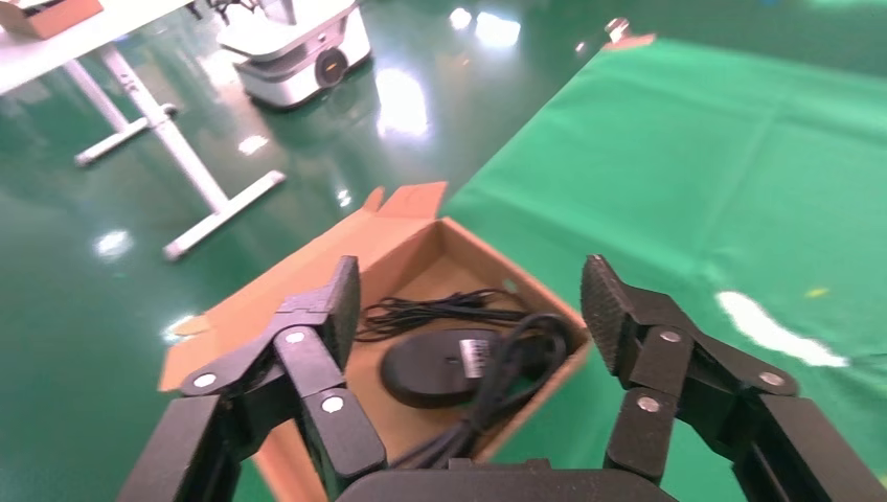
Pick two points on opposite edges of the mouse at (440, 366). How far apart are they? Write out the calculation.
Actual span ≈ 6.2 cm
Edges: (440, 329), (440, 407)
Span in pixels = 407 − 329 = 78 px
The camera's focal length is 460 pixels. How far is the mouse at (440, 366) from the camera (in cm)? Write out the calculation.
Depth = focal length × actual span / span in pixels = 460 × 6.2 / 78 = 36.6 cm
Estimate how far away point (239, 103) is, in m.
2.277
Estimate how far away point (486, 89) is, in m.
2.107
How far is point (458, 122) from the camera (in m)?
1.979
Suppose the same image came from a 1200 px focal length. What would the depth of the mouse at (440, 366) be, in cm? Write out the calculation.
Depth = focal length × actual span / span in pixels = 1200 × 6.2 / 78 = 95.4 cm
